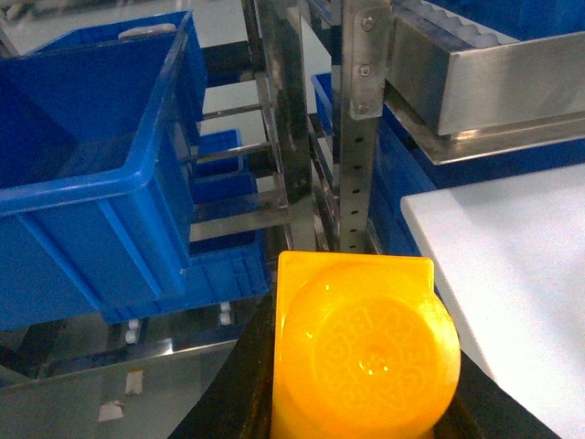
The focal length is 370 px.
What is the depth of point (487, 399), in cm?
6.5
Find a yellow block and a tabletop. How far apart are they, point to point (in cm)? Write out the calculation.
Yellow block: at (361, 351), depth: about 6.4 cm
Tabletop: at (512, 275), depth: about 35.0 cm
Difference in the image plane: about 19.4 cm
Depth difference = 35.0 - 6.4 = 28.6 cm
Straight-line distance = sqrt(difference in the image plane^2 + depth difference^2) = sqrt(19.4^2 + 28.6^2) = 34.6 cm
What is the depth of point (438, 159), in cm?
34.2
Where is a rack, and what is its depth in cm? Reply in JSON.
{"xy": [361, 120], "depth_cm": 46.7}
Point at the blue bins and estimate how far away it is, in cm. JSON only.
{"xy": [92, 183], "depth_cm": 28.4}
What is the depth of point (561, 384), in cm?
28.7
